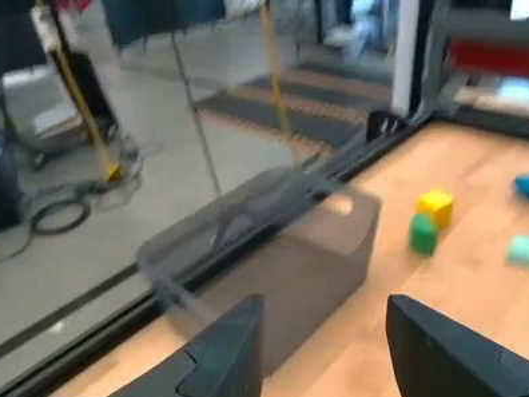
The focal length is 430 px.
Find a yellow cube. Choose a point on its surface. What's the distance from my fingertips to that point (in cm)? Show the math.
Where the fingertips would meet: pixel (324, 320), depth: about 11.0 cm
Yellow cube: pixel (436, 201), depth: about 48.5 cm
Ahead = object depth - fingertip depth = 48.5 - 11.0 = 37.5 cm
Right of the fingertips: about 16.1 cm
Down from the fingertips: about -6.8 cm
Straight-line distance = sqrt(ahead^2 + right^2 + down^2) = sqrt(37.5^2 + 16.1^2 + (-6.8)^2) = 41.4 cm
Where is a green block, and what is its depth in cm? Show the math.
Position in the image: (424, 231)
Opposite edges: (423, 214), (423, 253)
Apparent span = 253 - 214 = 39 px
Real span: about 4.2 cm
Depth = focal length * real span / apparent span = 430 * 4.2 / 39 = 46.3 cm
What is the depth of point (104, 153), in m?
2.706
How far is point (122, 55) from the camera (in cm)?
444.3
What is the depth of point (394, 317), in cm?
9.8
